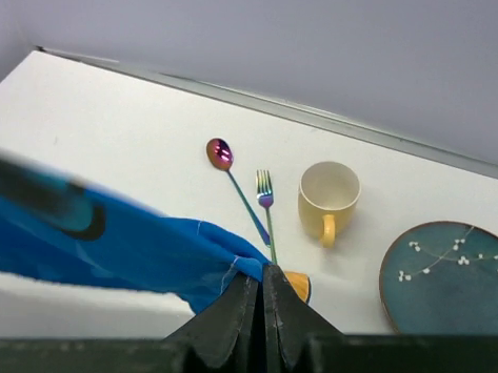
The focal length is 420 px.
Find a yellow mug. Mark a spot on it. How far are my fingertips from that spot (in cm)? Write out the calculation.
Where the fingertips would meet: pixel (259, 270), depth: about 14.9 cm
Yellow mug: pixel (330, 190), depth: about 56.4 cm
Ahead = object depth - fingertip depth = 56.4 - 14.9 = 41.5 cm
Right of the fingertips: about 9.6 cm
Down from the fingertips: about -5.1 cm
Straight-line distance = sqrt(ahead^2 + right^2 + down^2) = sqrt(41.5^2 + 9.6^2 + (-5.1)^2) = 42.9 cm
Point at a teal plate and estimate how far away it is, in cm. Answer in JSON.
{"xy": [454, 277], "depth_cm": 56.2}
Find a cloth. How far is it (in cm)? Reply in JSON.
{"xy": [56, 235], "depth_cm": 16.6}
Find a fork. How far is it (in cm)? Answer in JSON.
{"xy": [264, 185], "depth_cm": 66.0}
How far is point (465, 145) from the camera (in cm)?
68.4
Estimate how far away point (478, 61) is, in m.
0.561
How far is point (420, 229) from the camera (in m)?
0.588
